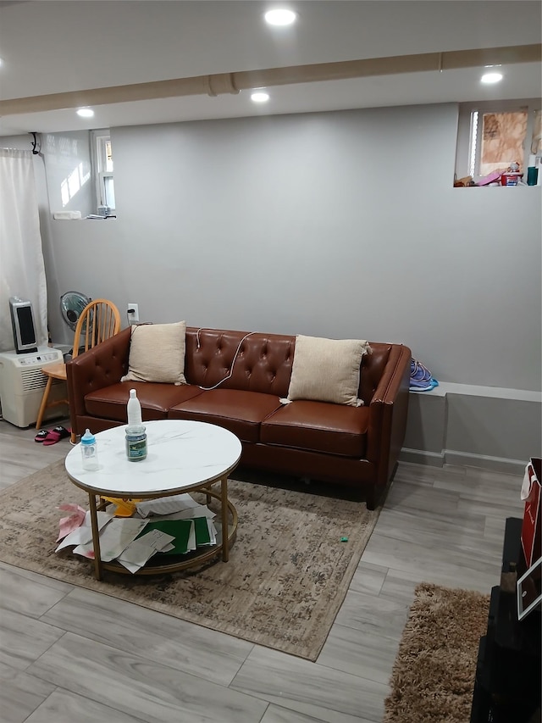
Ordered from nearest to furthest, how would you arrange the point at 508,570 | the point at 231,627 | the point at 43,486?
the point at 508,570
the point at 231,627
the point at 43,486

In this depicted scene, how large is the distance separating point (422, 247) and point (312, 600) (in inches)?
92.0

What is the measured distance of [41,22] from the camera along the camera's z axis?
79.5 inches

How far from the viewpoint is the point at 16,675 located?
193 centimetres

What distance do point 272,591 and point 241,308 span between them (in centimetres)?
230

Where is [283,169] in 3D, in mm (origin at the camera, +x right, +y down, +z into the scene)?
(87, -1354, 3836)

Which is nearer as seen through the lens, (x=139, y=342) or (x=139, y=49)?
(x=139, y=49)

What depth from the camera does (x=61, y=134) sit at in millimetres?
4609

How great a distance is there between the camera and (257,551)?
2.65 meters

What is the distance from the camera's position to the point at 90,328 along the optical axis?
183 inches

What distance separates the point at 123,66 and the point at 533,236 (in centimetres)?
253

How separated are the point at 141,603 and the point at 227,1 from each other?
232 centimetres

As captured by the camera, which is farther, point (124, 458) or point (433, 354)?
point (433, 354)

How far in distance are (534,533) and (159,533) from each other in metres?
1.84

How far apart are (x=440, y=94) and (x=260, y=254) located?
1.57 m

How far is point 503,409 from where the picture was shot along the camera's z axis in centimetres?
344

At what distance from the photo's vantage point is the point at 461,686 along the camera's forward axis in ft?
6.07

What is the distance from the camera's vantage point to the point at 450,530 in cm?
285

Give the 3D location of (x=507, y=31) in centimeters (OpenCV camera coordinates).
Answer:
(92, -128, 210)

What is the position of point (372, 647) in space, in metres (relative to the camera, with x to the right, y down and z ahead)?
(0.39, 1.09, 2.06)

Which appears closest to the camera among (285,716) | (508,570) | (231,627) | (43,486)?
(508,570)

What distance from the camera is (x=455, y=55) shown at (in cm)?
242

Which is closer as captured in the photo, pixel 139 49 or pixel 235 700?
pixel 235 700
